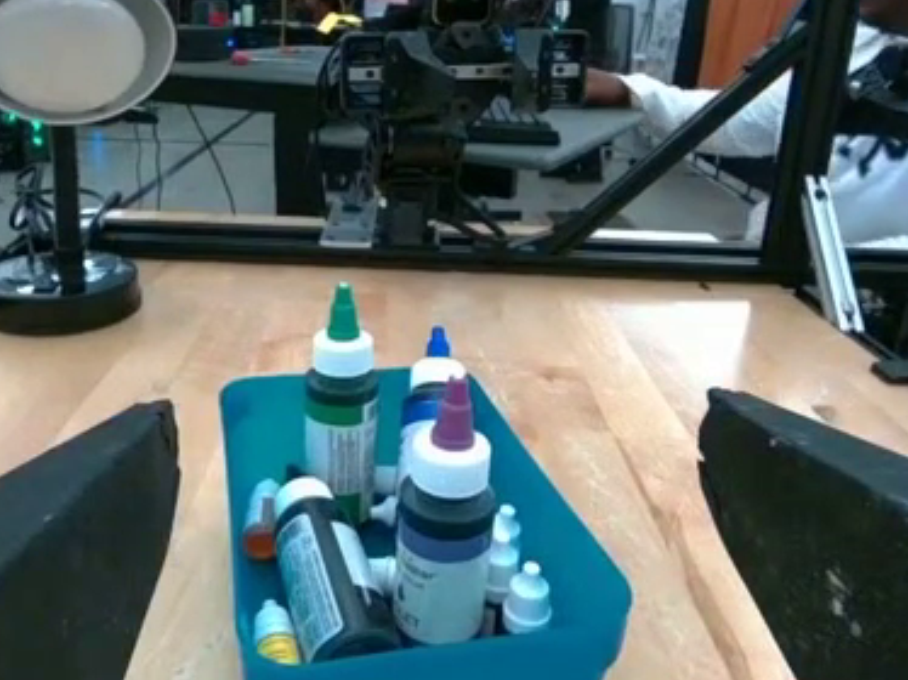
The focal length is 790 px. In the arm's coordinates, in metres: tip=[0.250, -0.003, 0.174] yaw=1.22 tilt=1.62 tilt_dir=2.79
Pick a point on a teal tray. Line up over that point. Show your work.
Teal tray: at (535, 669)
Spot straight below the gripper: below the picture
Error right in the picture ≈ 0.051 m
Error up in the picture ≈ 0.106 m
Picture right, in the arm's axes = (cos(yaw), sin(yaw)) = (cos(1.22), sin(1.22)) = (0.344, 0.939)
Picture up, in the arm's axes = (-sin(yaw), cos(yaw)) = (-0.939, 0.344)
Move = error right × picture right + error up × picture up = 0.051 × (0.344, 0.939) + 0.106 × (-0.939, 0.344) = (-0.082, 0.084) m
New position = tip + move = (0.250, -0.003) + (-0.082, 0.084) = (0.168, 0.081) m
Distance to move = √((-0.082)² + 0.084²) = 0.117 m
Lined up before the move (within 0.02 m)? 0.117 ≥ 0.02, so no
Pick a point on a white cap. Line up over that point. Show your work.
White cap: at (530, 610)
Spot straight below the gripper: below the picture
Error right in the picture ≈ 0.054 m
Error up in the picture ≈ 0.129 m
Picture right, in the arm's axes = (cos(yaw), sin(yaw)) = (cos(1.22), sin(1.22)) = (0.344, 0.939)
Picture up, in the arm's axes = (-sin(yaw), cos(yaw)) = (-0.939, 0.344)
Move = error right × picture right + error up × picture up = 0.054 × (0.344, 0.939) + 0.129 × (-0.939, 0.344) = (-0.103, 0.095) m
New position = tip + move = (0.250, -0.003) + (-0.103, 0.095) = (0.147, 0.092) m
Distance to move = √((-0.103)² + 0.095²) = 0.140 m
Lined up before the move (within 0.02 m)? 0.140 ≥ 0.02, so no
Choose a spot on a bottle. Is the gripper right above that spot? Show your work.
Bottle: at (341, 380)
Spot straight below the gripper: below the picture
Error right in the picture ≈ -0.016 m
Error up in the picture ≈ 0.205 m
Picture right, in the arm's axes = (cos(yaw), sin(yaw)) = (cos(1.22), sin(1.22)) = (0.344, 0.939)
Picture up, in the arm's axes = (-sin(yaw), cos(yaw)) = (-0.939, 0.344)
Move = error right × picture right + error up × picture up = -0.016 × (0.344, 0.939) + 0.205 × (-0.939, 0.344) = (-0.198, 0.055) m
New position = tip + move = (0.250, -0.003) + (-0.198, 0.055) = (0.052, 0.052) m
Distance to move = √((-0.198)² + 0.055²) = 0.205 m
Lined up (within 0.02 m)? 0.205 ≥ 0.02, so no
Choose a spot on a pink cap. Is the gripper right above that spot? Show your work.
Pink cap: at (455, 426)
Spot straight below the gripper: below the picture
Error right in the picture ≈ 0.022 m
Error up in the picture ≈ 0.131 m
Picture right, in the arm's axes = (cos(yaw), sin(yaw)) = (cos(1.22), sin(1.22)) = (0.344, 0.939)
Picture up, in the arm's axes = (-sin(yaw), cos(yaw)) = (-0.939, 0.344)
Move = error right × picture right + error up × picture up = 0.022 × (0.344, 0.939) + 0.131 × (-0.939, 0.344) = (-0.115, 0.066) m
New position = tip + move = (0.250, -0.003) + (-0.115, 0.066) = (0.135, 0.063) m
Distance to move = √((-0.115)² + 0.066²) = 0.133 m
Lined up (within 0.02 m)? 0.133 ≥ 0.02, so no
